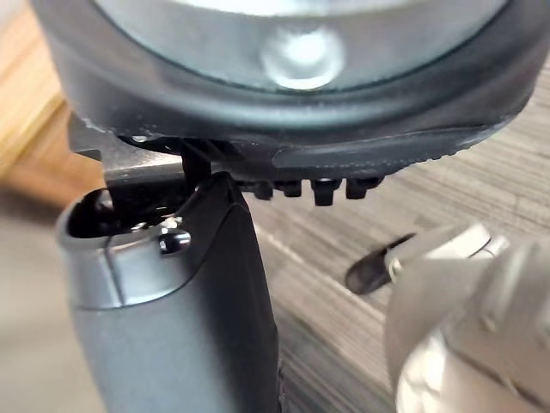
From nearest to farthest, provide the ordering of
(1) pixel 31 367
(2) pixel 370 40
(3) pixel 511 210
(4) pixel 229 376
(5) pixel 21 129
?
(2) pixel 370 40 < (4) pixel 229 376 < (1) pixel 31 367 < (5) pixel 21 129 < (3) pixel 511 210

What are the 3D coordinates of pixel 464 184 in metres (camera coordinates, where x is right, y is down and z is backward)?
(0.393, -0.054, -0.555)

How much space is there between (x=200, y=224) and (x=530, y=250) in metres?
0.189

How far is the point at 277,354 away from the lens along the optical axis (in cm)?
8.7

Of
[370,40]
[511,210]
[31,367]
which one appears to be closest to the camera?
[370,40]

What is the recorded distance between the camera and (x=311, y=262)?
60.8 centimetres

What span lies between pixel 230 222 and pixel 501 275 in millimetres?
169

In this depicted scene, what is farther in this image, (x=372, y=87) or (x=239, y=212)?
(x=239, y=212)

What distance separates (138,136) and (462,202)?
0.643 meters

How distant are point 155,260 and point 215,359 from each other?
0.093 feet

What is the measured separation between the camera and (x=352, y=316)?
0.560 m

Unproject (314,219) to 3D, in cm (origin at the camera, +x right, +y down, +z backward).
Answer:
(8.4, 2.4, -62.7)

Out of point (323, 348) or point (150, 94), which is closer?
point (150, 94)

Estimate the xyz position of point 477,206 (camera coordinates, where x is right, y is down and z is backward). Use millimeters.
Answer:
(410, -7, -540)

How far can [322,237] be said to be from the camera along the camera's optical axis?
2.011 feet

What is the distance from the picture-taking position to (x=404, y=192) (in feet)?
1.918

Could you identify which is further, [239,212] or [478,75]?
[239,212]

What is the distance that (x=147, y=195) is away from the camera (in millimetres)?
63

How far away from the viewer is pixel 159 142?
6.2cm

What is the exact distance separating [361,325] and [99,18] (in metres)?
0.613

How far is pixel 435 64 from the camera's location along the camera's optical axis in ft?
0.157

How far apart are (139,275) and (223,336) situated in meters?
0.025

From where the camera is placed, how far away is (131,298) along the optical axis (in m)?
0.050
